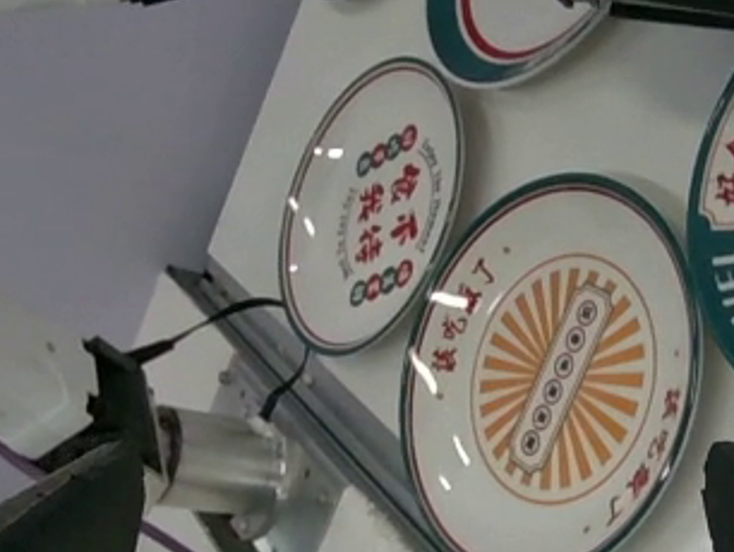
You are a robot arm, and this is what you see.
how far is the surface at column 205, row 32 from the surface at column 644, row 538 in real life About 58.9 cm.
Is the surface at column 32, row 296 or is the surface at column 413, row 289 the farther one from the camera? The surface at column 32, row 296, by depth.
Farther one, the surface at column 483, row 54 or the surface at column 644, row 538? Probably the surface at column 483, row 54.
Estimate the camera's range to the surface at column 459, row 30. Its depth is about 58.0 cm.
